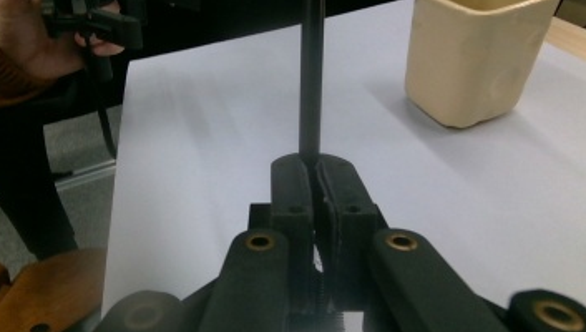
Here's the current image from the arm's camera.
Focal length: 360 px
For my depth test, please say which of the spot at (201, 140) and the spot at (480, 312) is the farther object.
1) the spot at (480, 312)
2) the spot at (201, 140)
2
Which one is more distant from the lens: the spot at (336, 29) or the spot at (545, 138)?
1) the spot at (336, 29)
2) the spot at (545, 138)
1
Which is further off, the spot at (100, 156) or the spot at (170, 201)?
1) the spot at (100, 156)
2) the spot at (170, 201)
1
